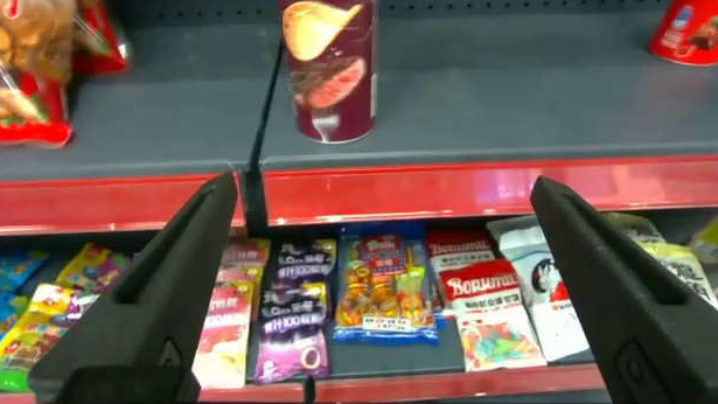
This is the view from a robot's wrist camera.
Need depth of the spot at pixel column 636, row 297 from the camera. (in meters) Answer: 0.079 meters
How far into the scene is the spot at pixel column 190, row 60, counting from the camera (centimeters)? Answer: 40.9 centimeters
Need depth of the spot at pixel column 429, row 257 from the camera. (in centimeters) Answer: 69.8 centimeters
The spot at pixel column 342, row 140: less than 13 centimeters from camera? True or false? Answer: false
